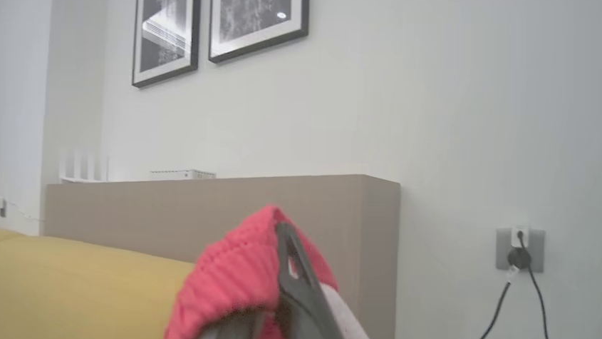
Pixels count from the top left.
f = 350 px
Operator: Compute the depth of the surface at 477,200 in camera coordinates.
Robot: 0.827 meters
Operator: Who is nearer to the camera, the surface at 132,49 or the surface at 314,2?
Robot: the surface at 314,2
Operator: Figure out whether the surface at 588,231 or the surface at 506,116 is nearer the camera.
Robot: the surface at 588,231
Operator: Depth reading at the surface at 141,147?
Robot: 1.549 meters
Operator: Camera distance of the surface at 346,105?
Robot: 1.036 meters
